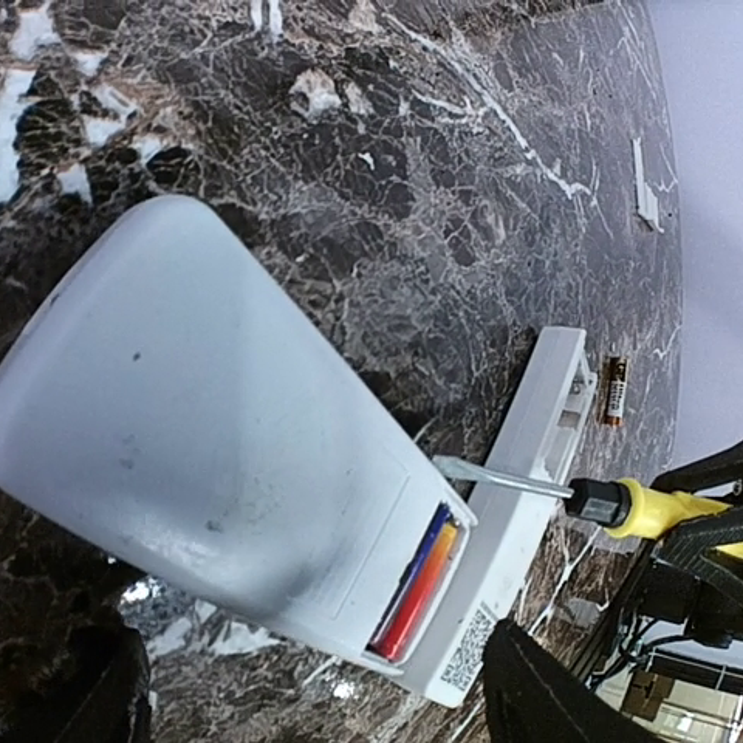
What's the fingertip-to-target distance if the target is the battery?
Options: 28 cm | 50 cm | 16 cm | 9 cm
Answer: 28 cm
